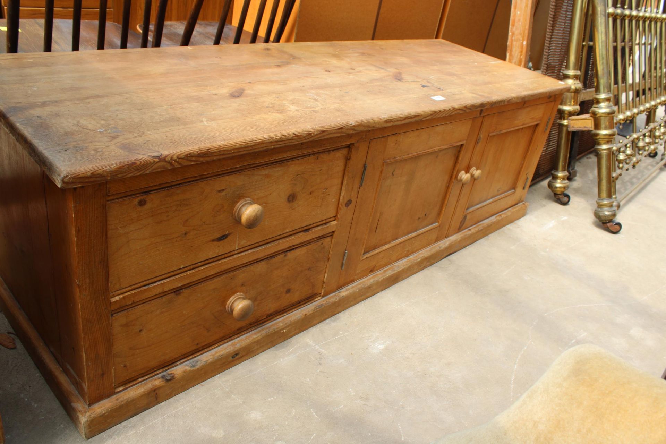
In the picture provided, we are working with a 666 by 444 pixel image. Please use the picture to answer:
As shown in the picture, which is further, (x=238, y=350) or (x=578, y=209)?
(x=578, y=209)

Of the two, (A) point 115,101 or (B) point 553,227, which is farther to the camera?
(B) point 553,227

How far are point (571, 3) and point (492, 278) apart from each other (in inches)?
53.3

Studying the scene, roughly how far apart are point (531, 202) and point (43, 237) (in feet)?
7.35

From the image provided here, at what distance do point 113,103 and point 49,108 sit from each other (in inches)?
5.0

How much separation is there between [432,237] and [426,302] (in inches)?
10.3

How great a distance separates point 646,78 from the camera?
274 centimetres

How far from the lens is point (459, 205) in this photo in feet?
6.67

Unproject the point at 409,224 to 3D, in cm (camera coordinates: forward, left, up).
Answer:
(186, -26, -1)

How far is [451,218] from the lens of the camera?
2.05 m

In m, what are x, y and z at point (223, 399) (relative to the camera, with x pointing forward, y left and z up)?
(1.38, 0.28, -0.45)

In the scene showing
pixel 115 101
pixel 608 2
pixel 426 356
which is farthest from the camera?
pixel 608 2

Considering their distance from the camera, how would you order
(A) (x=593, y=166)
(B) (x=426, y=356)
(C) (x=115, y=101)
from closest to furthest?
(C) (x=115, y=101) < (B) (x=426, y=356) < (A) (x=593, y=166)

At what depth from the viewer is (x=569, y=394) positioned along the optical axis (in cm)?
81

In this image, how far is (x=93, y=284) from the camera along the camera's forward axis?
3.46 ft

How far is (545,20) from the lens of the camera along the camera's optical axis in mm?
2609

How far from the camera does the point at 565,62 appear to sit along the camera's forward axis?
2.57m

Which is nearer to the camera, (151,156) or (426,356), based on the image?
(151,156)

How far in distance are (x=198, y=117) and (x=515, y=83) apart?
1266mm

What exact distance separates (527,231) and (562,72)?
775mm

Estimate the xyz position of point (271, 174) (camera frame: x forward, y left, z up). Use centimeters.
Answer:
(126, 14, 11)

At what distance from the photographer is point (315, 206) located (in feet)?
4.69

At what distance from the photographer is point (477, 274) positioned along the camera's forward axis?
82.0 inches
